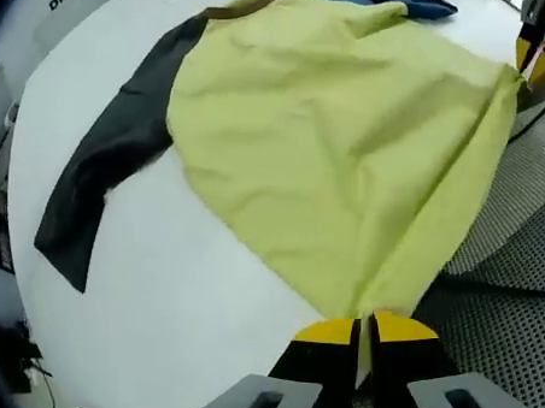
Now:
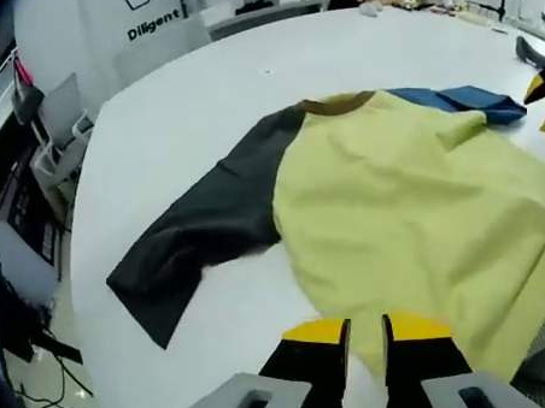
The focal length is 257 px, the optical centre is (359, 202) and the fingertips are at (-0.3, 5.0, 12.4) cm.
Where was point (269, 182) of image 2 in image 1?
[165, 90]
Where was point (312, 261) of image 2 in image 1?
[204, 157]
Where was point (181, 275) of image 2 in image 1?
[85, 205]
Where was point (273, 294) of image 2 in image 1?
[166, 201]
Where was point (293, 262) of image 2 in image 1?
[184, 162]
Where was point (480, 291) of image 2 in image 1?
[394, 166]
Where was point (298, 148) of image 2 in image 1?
[197, 53]
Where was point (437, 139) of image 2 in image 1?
[345, 25]
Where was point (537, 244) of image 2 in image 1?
[465, 120]
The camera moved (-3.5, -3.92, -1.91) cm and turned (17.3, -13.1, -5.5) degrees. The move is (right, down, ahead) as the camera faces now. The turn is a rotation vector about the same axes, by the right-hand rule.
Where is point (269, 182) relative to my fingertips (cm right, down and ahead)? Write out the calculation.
In image 1: (165, 90)
Lens distortion: too large to triangulate
Depth by eye ≈ 26.0 cm
Right of the camera ≈ -9.6 cm
Down from the camera ≈ -2.2 cm
From the fingertips = (right, down, depth) − fingertips = (-9.6, -2.2, 26.0) − (-0.3, 5.0, 12.4) = (-9.3, -7.2, 13.6) cm
Is that point where the fingertips would close? no
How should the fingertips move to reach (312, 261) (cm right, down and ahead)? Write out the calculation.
In image 1: (204, 157)
Lens distortion: too large to triangulate
Depth by eye ≈ 20.8 cm
Right of the camera ≈ -3.9 cm
Down from the camera ≈ 4.9 cm
From the fingertips = (right, down, depth) − fingertips = (-3.9, 4.9, 20.8) − (-0.3, 5.0, 12.4) = (-3.6, -0.1, 8.4) cm
Is that point where the fingertips would close? no
